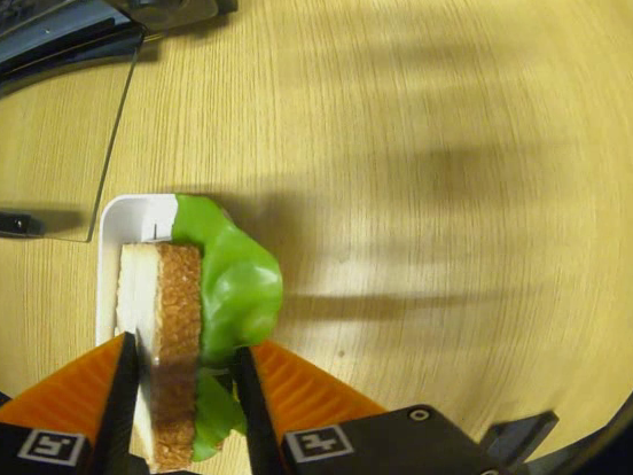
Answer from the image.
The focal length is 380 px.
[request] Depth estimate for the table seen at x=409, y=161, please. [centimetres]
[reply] About 20.7cm from the camera.
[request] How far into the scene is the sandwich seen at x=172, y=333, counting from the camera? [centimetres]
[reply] I'd say 12.0cm.
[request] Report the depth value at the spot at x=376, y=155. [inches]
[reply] It's about 8.2in away.
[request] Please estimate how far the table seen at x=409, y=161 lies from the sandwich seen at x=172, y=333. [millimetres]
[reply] Straight line: 159mm.
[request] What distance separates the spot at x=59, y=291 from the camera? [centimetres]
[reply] Looks like 24.0cm.
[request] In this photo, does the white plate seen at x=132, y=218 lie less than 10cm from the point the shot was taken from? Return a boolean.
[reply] false
